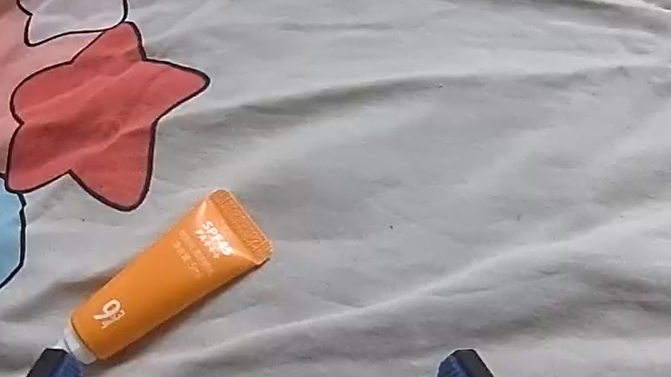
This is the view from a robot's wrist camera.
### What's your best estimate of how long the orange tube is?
2.3 inches

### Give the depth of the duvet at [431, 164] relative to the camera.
5.6 inches

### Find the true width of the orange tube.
0.8 inches

